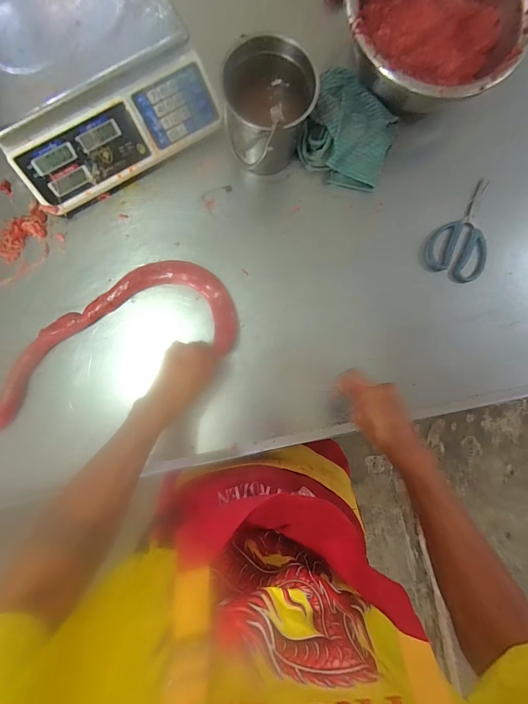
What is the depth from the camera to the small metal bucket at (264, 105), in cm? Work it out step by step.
Edge pixels: (270, 34), (270, 176)
True size across the view ≈ 21.8 cm
Size in the image = 176 − 34 = 142 px
Focal length ≈ 330 px
Depth = focal length × true size ÷ size in the image = 330 × 21.8 ÷ 142 = 50.7 cm
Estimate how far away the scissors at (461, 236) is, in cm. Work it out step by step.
Edge pixels: (487, 184), (420, 258)
True size across the view ≈ 17.7 cm
Size in the image = √((487 − 420)² + (258 − 184)²) = 100 px
Depth = focal length × true size ÷ size in the image = 330 × 17.7 ÷ 100 = 58.4 cm
